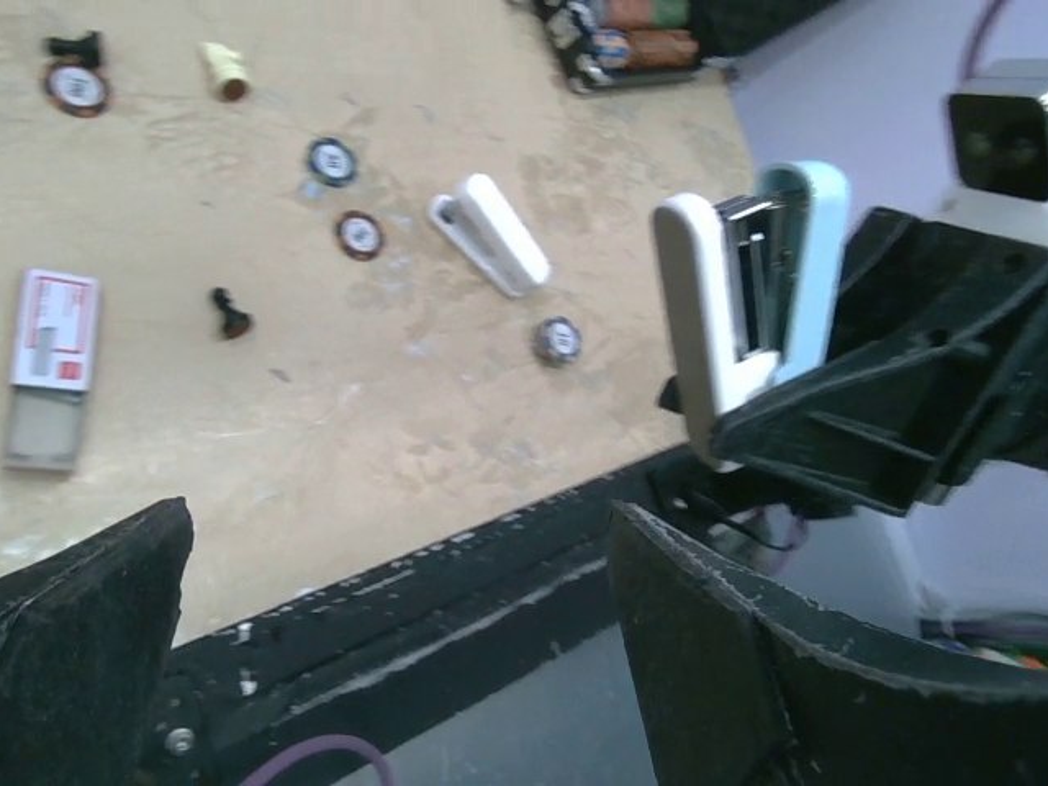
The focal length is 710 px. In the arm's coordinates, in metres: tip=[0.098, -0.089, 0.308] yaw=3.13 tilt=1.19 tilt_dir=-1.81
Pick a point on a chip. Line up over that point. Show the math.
Chip: pixel (76, 85)
Spot straight below the gripper: (155, 573)
Gap right in the picture: about -0.081 m
Gap up in the picture: about 0.293 m
Picture right, in the arm's axes = (cos(yaw), sin(yaw)) = (cos(3.13), sin(3.13)) = (-1.000, 0.012)
Picture up, in the arm's axes = (-sin(yaw), cos(yaw)) = (-0.012, -1.000)
Move = gap right * picture right + gap up * picture up = -0.081 * (-1.000, 0.012) + 0.293 * (-0.012, -1.000) = (0.077, -0.294) m
New position = tip + move = (0.098, -0.089) + (0.077, -0.294) = (0.175, -0.383) m
Length of the move = sqrt(0.077^2 + (-0.294)^2) = 0.304 m
Lined up already (within 0.02 m)? 0.304 >= 0.02, so no
